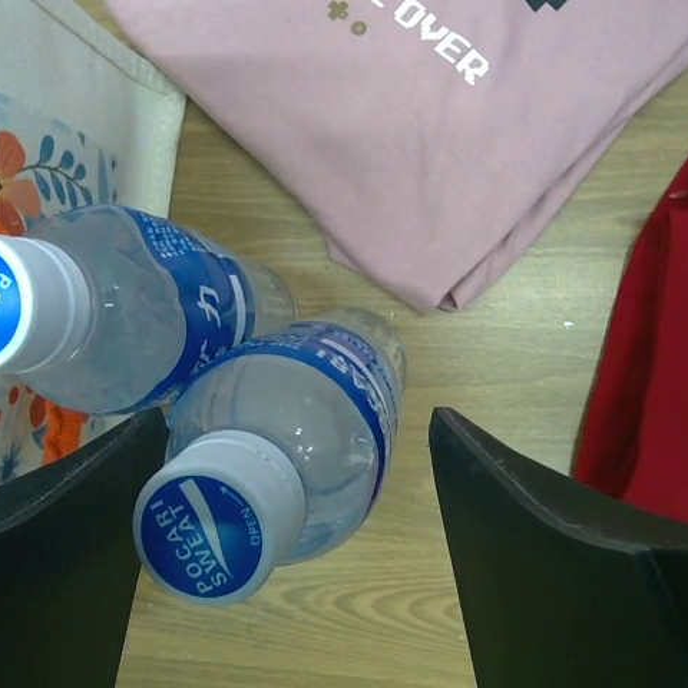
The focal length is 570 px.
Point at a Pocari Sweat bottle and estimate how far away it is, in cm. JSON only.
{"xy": [108, 304], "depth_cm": 13.4}
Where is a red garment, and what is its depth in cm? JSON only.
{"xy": [675, 426], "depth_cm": 25.3}
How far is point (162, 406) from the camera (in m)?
0.168
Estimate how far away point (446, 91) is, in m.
0.273
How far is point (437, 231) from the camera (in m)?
0.282
